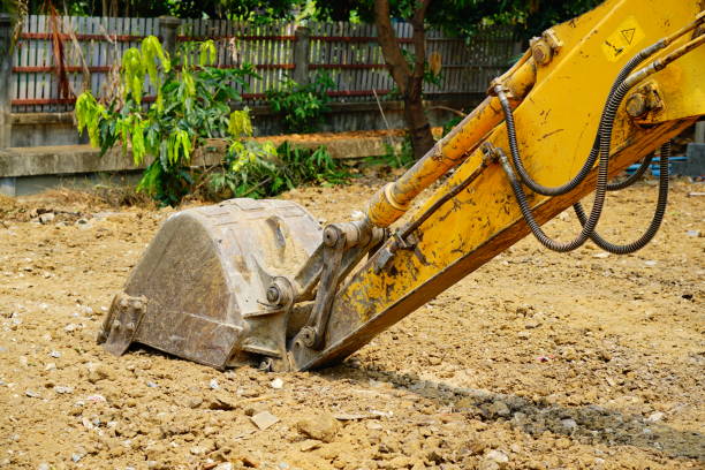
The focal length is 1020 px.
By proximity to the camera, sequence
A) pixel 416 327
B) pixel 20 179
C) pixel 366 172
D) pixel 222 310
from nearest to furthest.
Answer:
1. pixel 222 310
2. pixel 416 327
3. pixel 20 179
4. pixel 366 172

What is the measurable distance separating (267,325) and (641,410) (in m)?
1.88

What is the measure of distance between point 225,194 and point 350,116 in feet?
13.2

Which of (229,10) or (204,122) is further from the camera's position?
(229,10)

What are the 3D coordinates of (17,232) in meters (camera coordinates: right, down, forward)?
(-2.82, -0.02, 8.62)

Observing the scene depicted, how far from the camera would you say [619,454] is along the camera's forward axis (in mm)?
4270

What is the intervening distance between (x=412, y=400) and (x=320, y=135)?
839cm

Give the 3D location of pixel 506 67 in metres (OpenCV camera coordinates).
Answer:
(2.45, -2.67, 16.27)

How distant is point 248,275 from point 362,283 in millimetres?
660

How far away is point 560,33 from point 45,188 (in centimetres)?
730

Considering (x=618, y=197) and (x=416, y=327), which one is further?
(x=618, y=197)

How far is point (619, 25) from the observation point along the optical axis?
3729 mm

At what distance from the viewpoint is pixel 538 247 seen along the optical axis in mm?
8484

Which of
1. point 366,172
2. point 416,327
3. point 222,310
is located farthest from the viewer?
point 366,172

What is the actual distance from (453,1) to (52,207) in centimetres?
695

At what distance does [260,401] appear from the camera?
15.7ft

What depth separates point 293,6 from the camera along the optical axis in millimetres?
14961

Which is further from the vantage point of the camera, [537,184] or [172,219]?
[172,219]

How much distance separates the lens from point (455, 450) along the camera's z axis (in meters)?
4.22

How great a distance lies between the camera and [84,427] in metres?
4.49

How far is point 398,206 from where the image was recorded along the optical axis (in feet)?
15.0

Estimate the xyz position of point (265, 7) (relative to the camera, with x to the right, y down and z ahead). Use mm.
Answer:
(-1210, -3164, 14211)

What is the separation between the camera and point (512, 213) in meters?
4.14
